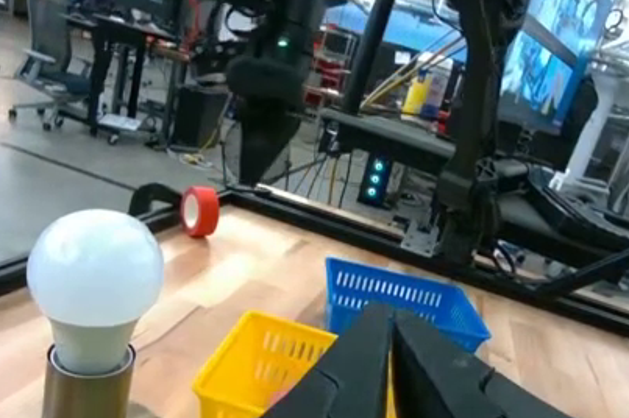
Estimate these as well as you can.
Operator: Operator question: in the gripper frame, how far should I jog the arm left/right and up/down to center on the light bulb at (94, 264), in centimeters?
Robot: left: 11.3, then down: 2.5
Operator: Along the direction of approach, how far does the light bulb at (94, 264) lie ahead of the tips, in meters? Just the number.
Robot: 0.096
